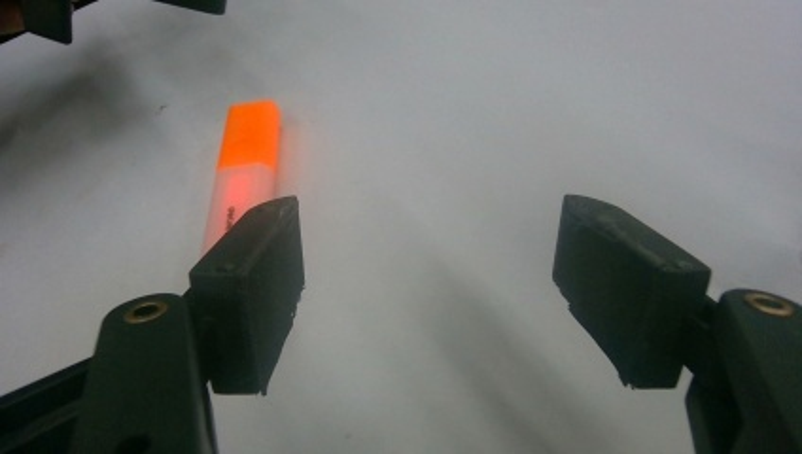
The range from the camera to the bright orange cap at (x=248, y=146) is 18 cm.
